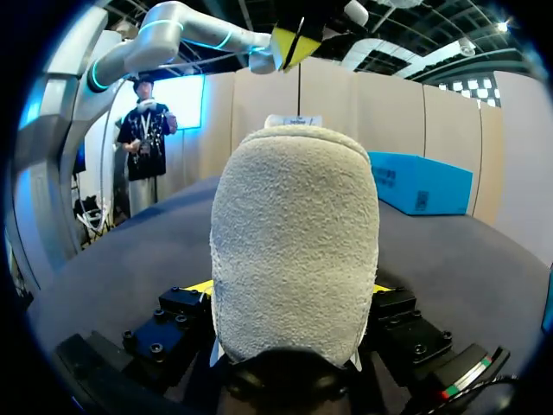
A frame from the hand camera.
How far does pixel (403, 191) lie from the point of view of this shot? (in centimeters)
Pixel (403, 191) sits about 37.7 cm away.

